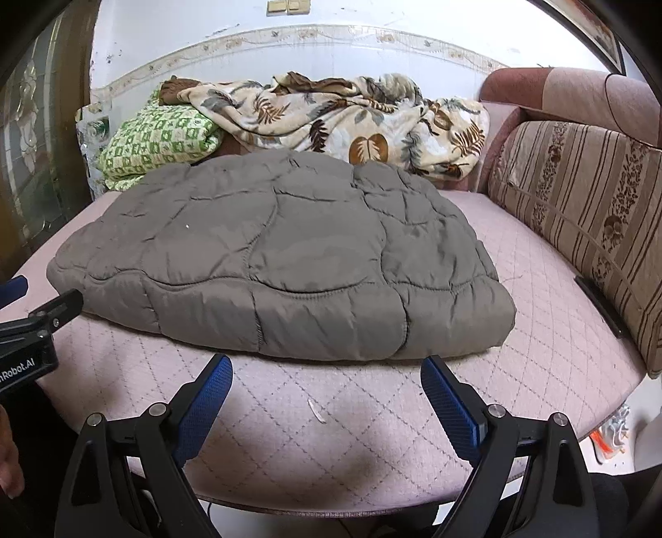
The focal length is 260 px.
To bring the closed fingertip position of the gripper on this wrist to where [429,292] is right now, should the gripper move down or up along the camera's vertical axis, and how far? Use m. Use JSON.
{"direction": "up", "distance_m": 0.031}

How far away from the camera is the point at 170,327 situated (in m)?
0.178

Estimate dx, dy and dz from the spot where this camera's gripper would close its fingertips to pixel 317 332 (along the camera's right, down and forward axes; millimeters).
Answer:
(-7, -6, 32)

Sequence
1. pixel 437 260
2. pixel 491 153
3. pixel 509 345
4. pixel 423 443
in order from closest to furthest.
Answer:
1. pixel 423 443
2. pixel 437 260
3. pixel 509 345
4. pixel 491 153

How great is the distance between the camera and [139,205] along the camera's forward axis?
0.822ft

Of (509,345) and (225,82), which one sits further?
(225,82)

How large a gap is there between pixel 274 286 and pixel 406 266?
9.3 centimetres

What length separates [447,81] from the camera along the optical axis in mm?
690

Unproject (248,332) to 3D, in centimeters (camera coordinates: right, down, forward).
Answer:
(-5.4, 3.3, 16.8)

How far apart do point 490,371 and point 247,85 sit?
987 mm

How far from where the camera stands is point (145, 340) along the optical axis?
20.0 centimetres

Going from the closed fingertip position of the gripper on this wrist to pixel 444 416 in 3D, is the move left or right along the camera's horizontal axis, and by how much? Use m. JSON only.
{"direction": "right", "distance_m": 0.044}

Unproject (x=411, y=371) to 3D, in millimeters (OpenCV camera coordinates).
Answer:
(70, 72, 196)

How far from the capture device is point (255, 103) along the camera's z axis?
0.596m

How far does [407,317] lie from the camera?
0.521 ft

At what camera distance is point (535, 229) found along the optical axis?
1.597ft

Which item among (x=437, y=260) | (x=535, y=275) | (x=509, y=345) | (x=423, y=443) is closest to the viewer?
(x=423, y=443)

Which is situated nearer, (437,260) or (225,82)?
(437,260)

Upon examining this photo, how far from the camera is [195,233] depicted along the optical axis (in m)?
0.181

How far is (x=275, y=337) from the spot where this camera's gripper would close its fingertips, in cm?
5.2

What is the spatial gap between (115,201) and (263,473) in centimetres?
41.1

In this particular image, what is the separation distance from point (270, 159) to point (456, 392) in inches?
12.44

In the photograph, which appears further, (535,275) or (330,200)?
(535,275)

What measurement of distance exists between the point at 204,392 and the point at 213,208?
6.69 inches

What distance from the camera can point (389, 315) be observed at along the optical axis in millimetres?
158

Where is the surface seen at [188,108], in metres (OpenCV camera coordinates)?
(-0.416, -0.532, 0.545)

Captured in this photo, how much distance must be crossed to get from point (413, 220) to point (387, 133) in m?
0.510
